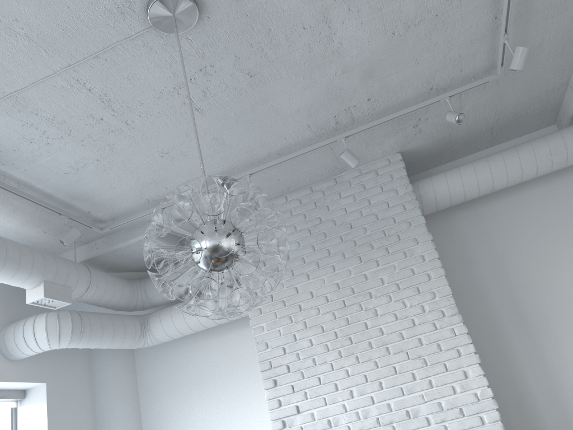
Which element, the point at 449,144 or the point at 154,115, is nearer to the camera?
the point at 154,115

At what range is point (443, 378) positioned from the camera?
3604 millimetres

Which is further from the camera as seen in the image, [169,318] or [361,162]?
[169,318]

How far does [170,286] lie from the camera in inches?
70.3

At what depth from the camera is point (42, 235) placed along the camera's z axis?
13.7 ft

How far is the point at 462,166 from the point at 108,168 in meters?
2.86

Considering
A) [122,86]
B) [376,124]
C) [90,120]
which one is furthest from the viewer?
[376,124]

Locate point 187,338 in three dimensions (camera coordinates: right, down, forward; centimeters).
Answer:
(-101, 125, 503)

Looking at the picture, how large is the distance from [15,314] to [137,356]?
1.32 metres

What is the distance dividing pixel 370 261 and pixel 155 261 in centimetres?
262

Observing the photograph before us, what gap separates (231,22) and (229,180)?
42.0 inches

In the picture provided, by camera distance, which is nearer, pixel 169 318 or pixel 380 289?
pixel 380 289

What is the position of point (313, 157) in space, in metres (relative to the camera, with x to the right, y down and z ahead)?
(0.22, -0.47, 4.05)

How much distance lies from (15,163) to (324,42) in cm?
212

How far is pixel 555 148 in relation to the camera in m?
4.00

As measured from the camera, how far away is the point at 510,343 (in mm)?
4071

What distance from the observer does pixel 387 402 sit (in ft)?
12.1

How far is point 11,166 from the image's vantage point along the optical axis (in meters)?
3.24

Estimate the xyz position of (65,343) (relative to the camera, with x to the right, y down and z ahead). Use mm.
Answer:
(-1803, 1049, 4054)

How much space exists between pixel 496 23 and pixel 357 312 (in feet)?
7.49

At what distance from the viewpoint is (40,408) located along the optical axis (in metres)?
4.28

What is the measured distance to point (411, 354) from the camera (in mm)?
3728

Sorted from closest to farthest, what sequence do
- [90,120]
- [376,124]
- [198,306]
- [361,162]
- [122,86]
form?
1. [198,306]
2. [122,86]
3. [90,120]
4. [376,124]
5. [361,162]
